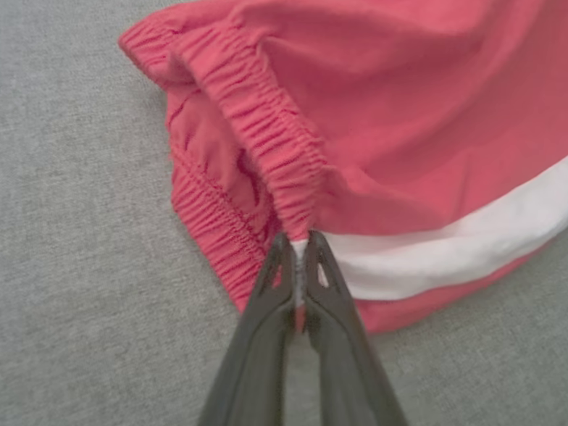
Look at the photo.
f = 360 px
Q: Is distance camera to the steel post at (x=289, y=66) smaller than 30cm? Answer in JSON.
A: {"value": null}
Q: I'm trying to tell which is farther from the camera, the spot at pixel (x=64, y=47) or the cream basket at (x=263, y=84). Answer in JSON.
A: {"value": null}
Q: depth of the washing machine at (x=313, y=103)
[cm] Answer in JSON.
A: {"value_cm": null}
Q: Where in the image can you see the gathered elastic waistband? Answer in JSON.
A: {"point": [263, 109]}
